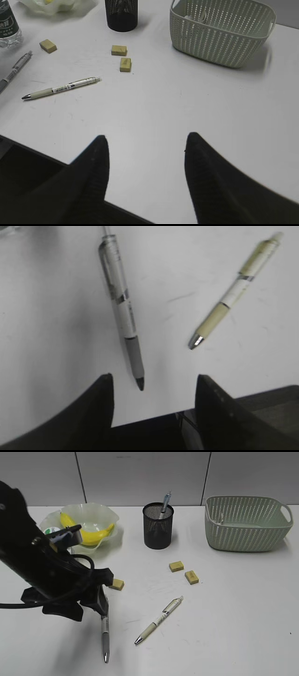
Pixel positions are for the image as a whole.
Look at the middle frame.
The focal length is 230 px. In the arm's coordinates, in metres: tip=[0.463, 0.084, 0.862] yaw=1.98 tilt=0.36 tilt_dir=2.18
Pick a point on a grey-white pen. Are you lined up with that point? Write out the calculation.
Grey-white pen: pixel (122, 310)
Going straight down, the gripper lands at: (117, 339)
Offset right in the picture ≈ 0.006 m
Offset up in the picture ≈ 0.026 m
Picture right, in the arm's axes = (cos(yaw), sin(yaw)) = (cos(1.98), sin(1.98)) = (-0.398, 0.917)
Picture up, in the arm's axes = (-sin(yaw), cos(yaw)) = (-0.917, -0.398)
Move = offset right × picture right + offset up × picture up = 0.006 × (-0.398, 0.917) + 0.026 × (-0.917, -0.398) = (-0.026, -0.005) m
New position = tip + move = (0.463, 0.084) + (-0.026, -0.005) = (0.437, 0.079) m
Length of the move = √((-0.026)² + (-0.005)²) = 0.026 m
Lined up (within 0.02 m)? 0.026 ≥ 0.02, so no
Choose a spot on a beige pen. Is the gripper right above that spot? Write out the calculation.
Beige pen: pixel (231, 293)
Going straight down, the gripper lands at: (117, 339)
Offset right in the picture ≈ 0.120 m
Offset up in the picture ≈ 0.034 m
Picture right, in the arm's axes = (cos(yaw), sin(yaw)) = (cos(1.98), sin(1.98)) = (-0.398, 0.917)
Picture up, in the arm's axes = (-sin(yaw), cos(yaw)) = (-0.917, -0.398)
Move = offset right × picture right + offset up × picture up = 0.120 × (-0.398, 0.917) + 0.034 × (-0.917, -0.398) = (-0.079, 0.097) m
New position = tip + move = (0.463, 0.084) + (-0.079, 0.097) = (0.384, 0.181) m
Length of the move = √((-0.079)² + 0.097²) = 0.125 m
Lined up (within 0.02 m)? 0.125 ≥ 0.02, so no
